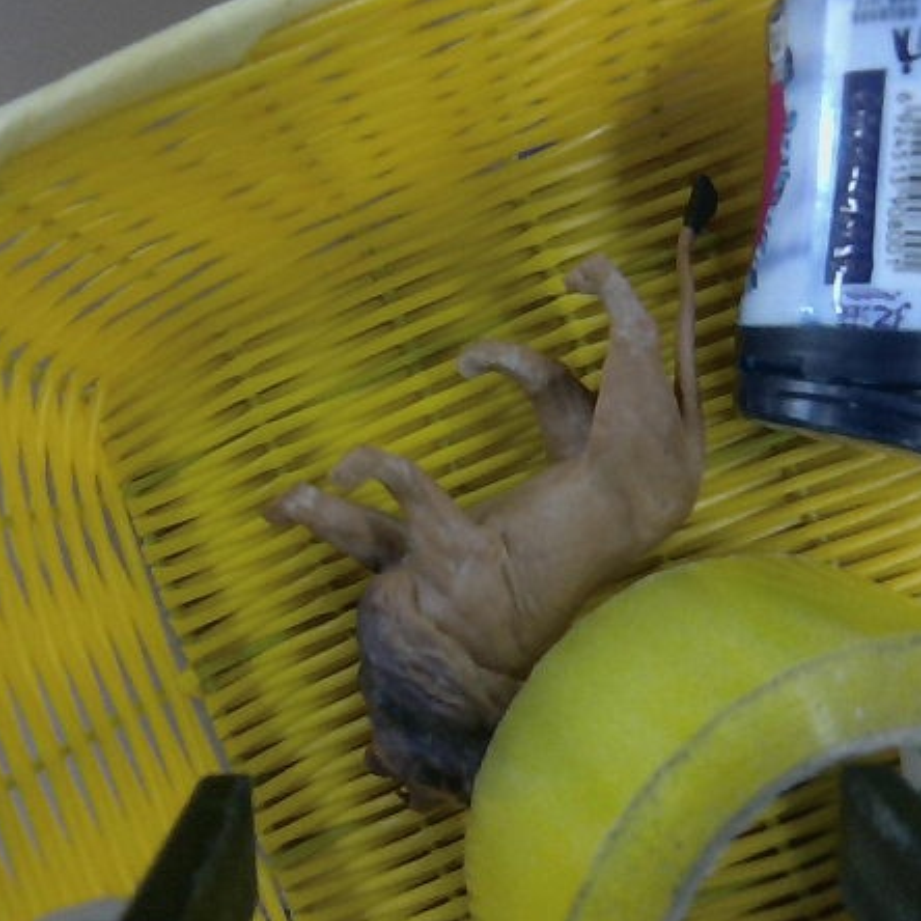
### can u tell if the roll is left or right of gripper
Right.

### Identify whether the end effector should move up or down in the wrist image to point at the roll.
Up.

